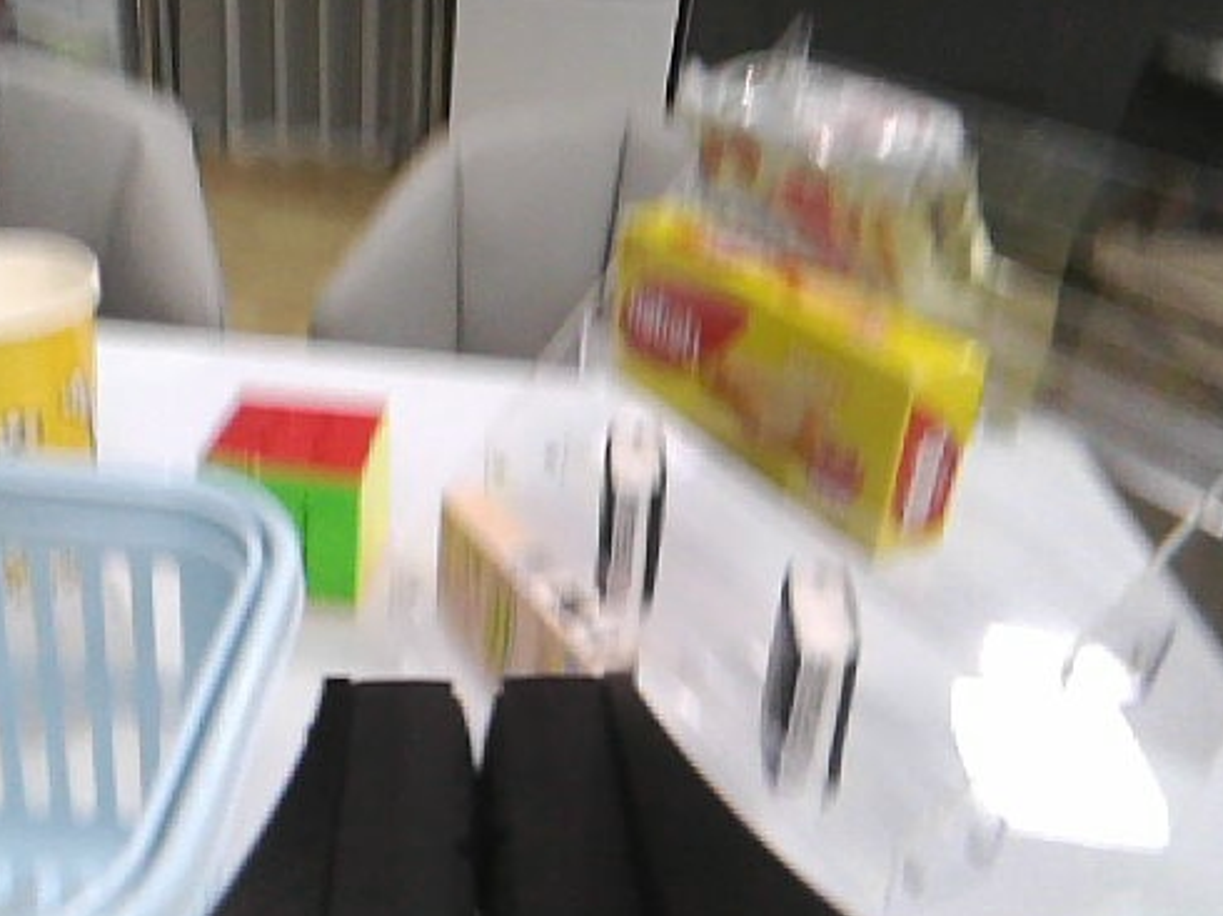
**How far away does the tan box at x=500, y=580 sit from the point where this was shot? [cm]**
58.5 centimeters

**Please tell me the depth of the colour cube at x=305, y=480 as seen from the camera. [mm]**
636 millimeters

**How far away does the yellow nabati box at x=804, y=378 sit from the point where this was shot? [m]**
0.499 meters

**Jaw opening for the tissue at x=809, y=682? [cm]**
3.3 centimeters

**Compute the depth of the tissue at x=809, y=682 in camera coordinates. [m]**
0.444 meters

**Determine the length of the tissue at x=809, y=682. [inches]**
3.3 inches

